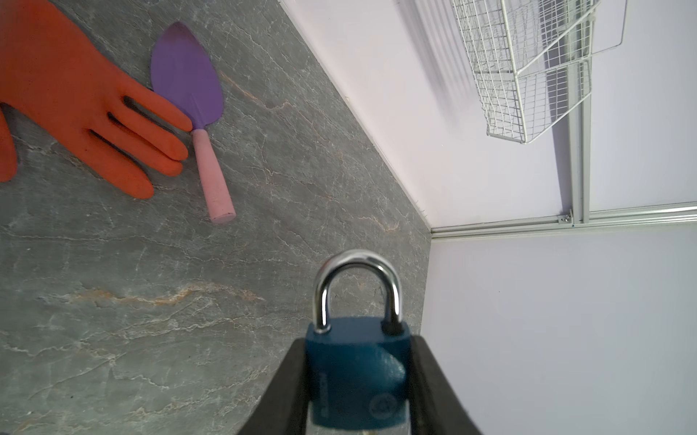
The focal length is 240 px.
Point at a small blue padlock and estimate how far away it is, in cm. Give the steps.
Location: (359, 348)
Edge pixels: (305, 339), (410, 339)
Apparent size = 410 - 305 = 105 px
Actual size ~ 3.6 cm
Distance = focal length * actual size / apparent size = 240 * 3.6 / 105 = 8.2 cm
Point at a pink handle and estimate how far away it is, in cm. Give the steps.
Location: (221, 210)
Edge pixels: (194, 130), (225, 222)
Apparent size = sqrt((225 - 194)**2 + (222 - 130)**2) = 97 px
Actual size ~ 10.5 cm
Distance = focal length * actual size / apparent size = 240 * 10.5 / 97 = 26.0 cm
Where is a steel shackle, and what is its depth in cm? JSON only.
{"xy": [364, 259], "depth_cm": 8.3}
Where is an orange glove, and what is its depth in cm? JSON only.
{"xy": [61, 83], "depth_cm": 19.5}
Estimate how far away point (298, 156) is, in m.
0.410
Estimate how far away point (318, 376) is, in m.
0.084
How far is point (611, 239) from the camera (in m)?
0.599
